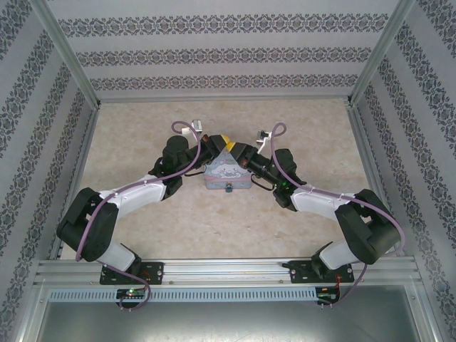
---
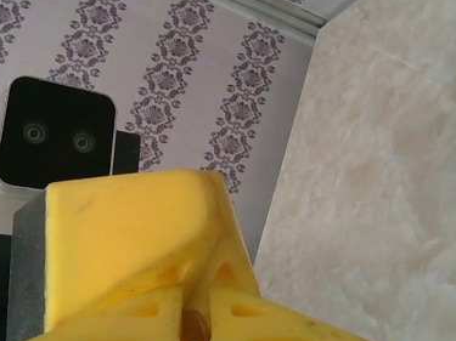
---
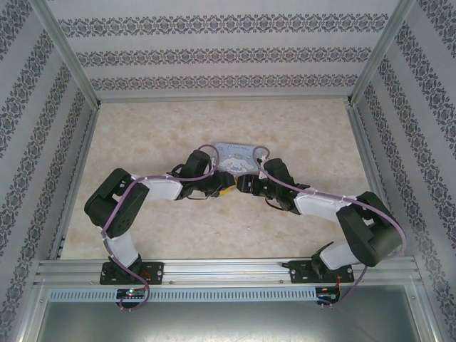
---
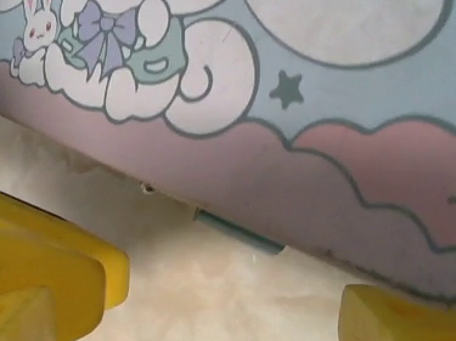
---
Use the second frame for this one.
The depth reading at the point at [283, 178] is 0.701 m.
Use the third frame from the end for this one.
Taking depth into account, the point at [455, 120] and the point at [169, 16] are 0.504 m apart.
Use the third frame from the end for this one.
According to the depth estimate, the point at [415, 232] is 0.404 m from the camera.
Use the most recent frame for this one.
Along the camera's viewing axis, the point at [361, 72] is 0.066 m out.
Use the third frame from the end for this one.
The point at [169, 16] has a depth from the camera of 0.761 m.
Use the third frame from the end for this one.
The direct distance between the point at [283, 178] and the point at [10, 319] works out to 0.604 m.
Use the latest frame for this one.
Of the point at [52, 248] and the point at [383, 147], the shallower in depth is the point at [383, 147].
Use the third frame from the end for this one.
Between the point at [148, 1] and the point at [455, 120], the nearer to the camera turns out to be the point at [455, 120].
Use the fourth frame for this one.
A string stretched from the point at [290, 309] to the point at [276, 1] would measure 0.102 m.
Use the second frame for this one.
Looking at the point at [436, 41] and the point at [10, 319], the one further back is the point at [436, 41].
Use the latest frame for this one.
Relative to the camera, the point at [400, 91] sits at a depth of 0.063 m.
